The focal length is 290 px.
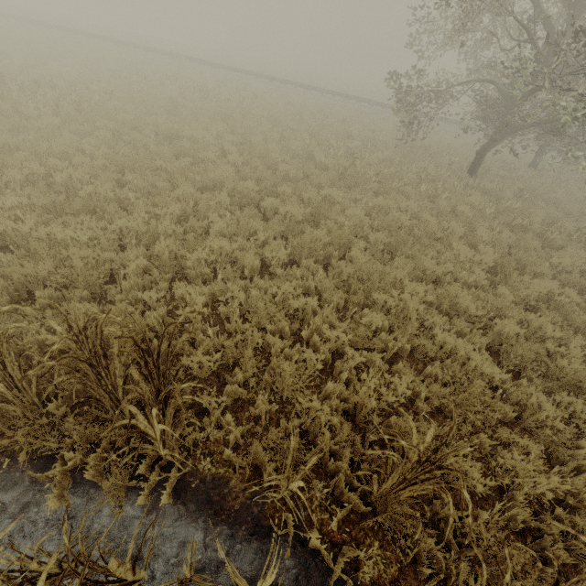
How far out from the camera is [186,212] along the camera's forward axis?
717 centimetres

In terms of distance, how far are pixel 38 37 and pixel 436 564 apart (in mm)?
34372

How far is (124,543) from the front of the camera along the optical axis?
2879 mm

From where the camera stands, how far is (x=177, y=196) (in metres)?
7.31

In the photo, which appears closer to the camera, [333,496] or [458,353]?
[333,496]

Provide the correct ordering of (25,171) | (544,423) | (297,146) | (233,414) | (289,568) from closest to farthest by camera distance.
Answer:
(289,568) → (233,414) → (544,423) → (25,171) → (297,146)

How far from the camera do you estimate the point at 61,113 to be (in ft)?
34.0

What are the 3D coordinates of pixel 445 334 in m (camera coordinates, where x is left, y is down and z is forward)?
(-2.62, 0.72, 5.03)

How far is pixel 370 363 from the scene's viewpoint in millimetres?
4859

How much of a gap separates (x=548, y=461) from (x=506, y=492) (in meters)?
1.12

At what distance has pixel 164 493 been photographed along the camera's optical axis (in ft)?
9.96

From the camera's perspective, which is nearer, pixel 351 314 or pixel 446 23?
pixel 351 314

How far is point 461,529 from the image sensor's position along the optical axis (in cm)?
313

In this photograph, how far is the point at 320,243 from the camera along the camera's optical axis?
21.5ft

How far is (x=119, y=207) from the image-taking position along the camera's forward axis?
720cm

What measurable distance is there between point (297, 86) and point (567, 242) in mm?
23132

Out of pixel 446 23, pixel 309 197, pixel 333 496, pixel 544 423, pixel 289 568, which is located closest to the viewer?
pixel 289 568

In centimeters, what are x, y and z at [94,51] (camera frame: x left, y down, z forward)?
(1524, -1855, 2253)

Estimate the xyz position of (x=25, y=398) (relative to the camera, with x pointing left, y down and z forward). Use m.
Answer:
(2.86, 1.13, 3.13)

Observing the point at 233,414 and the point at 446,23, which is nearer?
the point at 233,414
